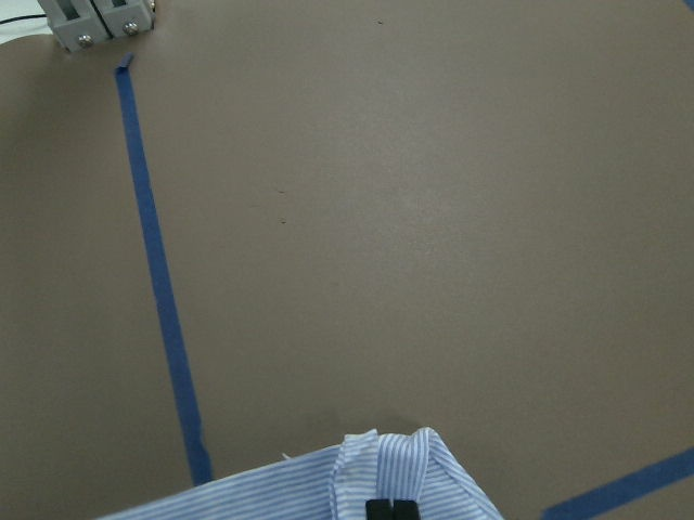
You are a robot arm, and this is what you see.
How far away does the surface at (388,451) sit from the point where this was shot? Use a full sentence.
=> From where the picture was taken, the surface at (388,451) is about 201 millimeters away.
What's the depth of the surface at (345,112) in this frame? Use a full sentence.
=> Seen from the camera, the surface at (345,112) lies at a depth of 314 millimeters.
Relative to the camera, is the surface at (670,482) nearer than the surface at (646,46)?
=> yes
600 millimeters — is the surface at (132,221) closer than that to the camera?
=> yes
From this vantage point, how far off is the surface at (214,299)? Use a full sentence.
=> From where the picture was taken, the surface at (214,299) is about 259 millimeters away.
